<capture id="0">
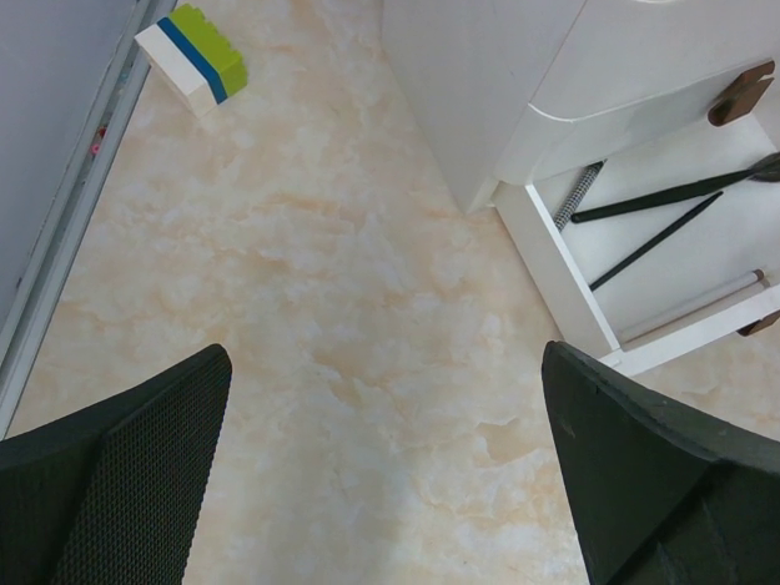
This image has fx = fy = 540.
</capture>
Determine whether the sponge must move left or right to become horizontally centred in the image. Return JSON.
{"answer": "right"}
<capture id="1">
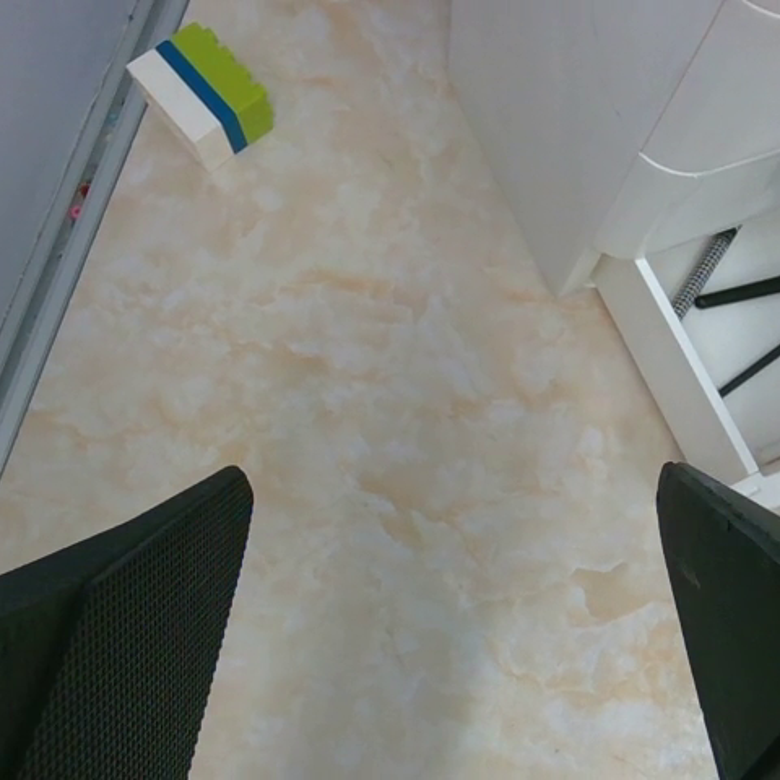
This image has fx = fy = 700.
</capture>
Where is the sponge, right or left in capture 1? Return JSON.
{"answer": "left"}
